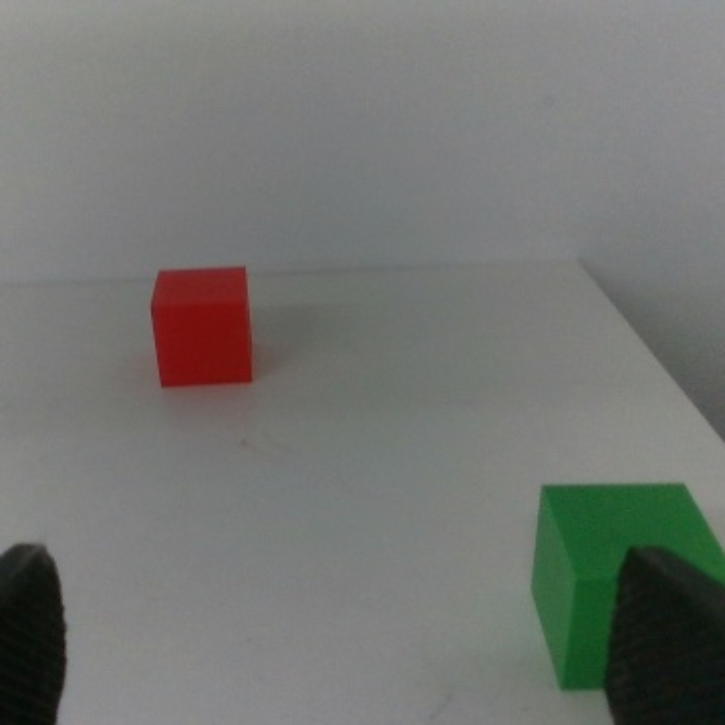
**Question:** How much lateral travel brings the tool tip in line with the green cube at <603, 520> in metres? No need to be exact.
**Answer:** 0.10 to the right

**Question:** Where's the red cube at <200, 295> relative to the claw, left or right?
**Answer:** left

**Question:** Give the depth of the red cube at <200, 295> relative to the camera. Measure in metres. No need to be exact. Digits only.
**Answer:** 0.50

**Question:** The green cube at <603, 520>: still ahead of the fingertips after they advance 0.4 m in the direction they face? Write 1 for yes and 0 for no.
**Answer:** 0

